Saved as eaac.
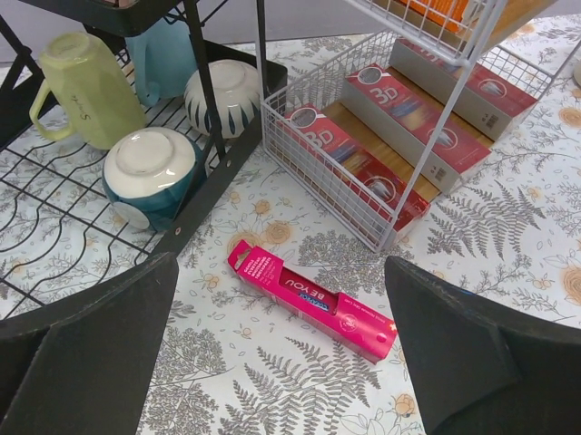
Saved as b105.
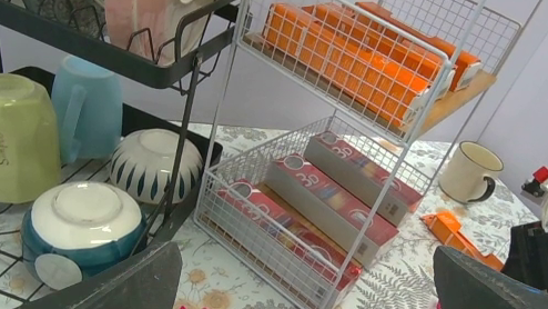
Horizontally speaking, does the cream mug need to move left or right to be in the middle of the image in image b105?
left
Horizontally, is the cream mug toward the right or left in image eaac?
left
